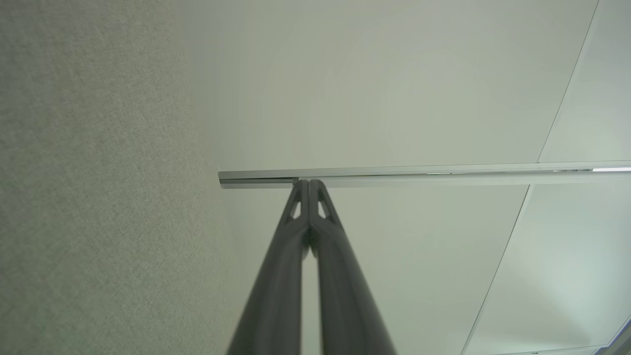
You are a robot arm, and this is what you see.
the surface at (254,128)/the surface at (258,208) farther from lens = surface at (258,208)
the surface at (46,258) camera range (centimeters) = 13.8
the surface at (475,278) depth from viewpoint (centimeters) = 91.0
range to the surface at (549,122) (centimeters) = 68.3
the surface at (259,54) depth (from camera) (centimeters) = 61.3
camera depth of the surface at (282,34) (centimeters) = 59.6
